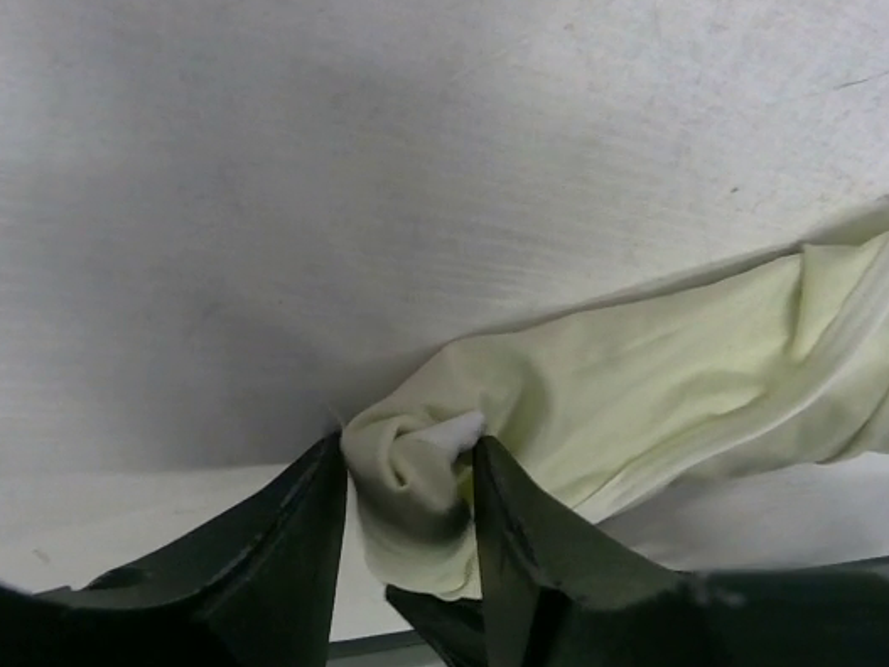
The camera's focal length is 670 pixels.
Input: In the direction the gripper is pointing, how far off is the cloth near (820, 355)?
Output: About 0.025 m
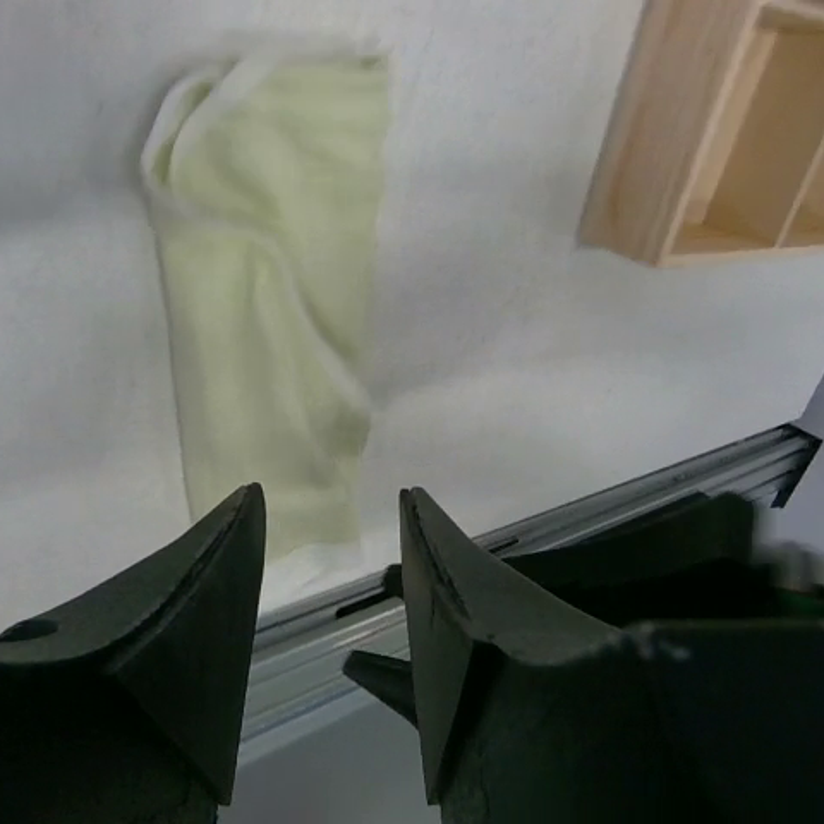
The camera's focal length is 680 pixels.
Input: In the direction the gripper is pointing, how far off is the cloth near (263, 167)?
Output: About 0.137 m
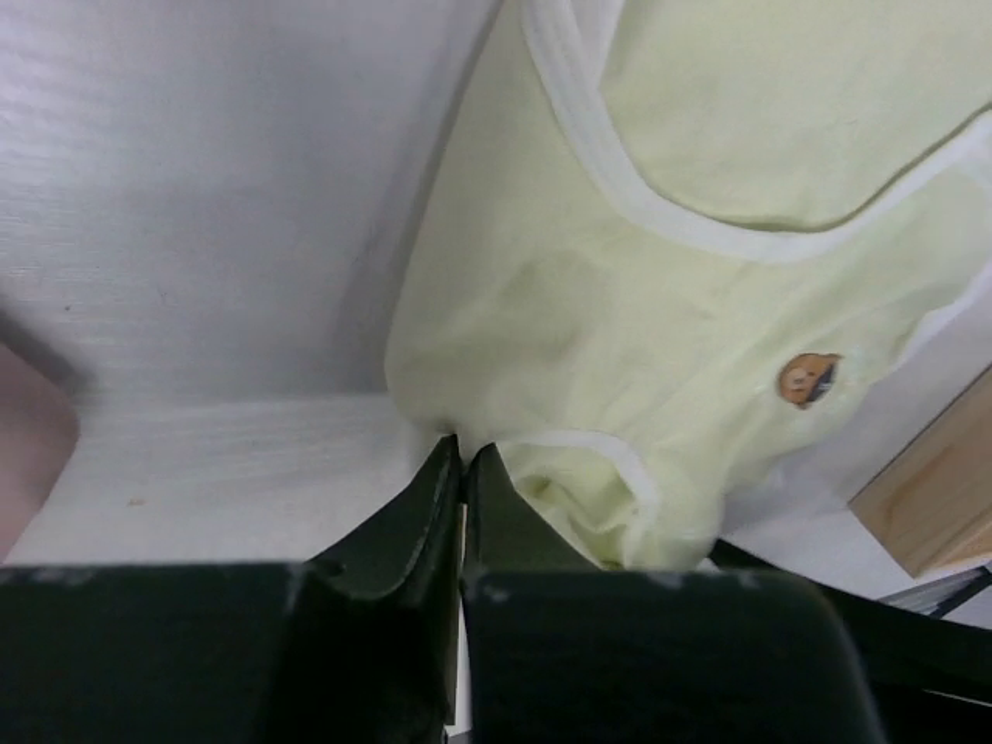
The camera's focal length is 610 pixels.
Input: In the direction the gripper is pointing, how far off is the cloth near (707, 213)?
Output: About 0.048 m
